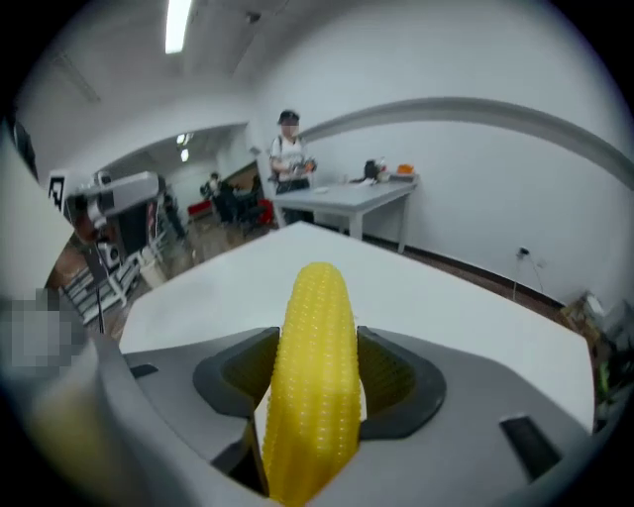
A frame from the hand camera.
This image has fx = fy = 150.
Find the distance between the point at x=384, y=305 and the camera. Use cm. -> 21.6 centimeters.
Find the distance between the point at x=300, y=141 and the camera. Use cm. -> 137.7 centimeters.
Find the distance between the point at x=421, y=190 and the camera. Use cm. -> 117.4 centimeters.
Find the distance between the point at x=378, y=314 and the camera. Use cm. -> 20.5 centimeters.
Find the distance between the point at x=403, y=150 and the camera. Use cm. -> 111.1 centimeters.
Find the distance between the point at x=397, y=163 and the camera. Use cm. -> 121.8 centimeters.
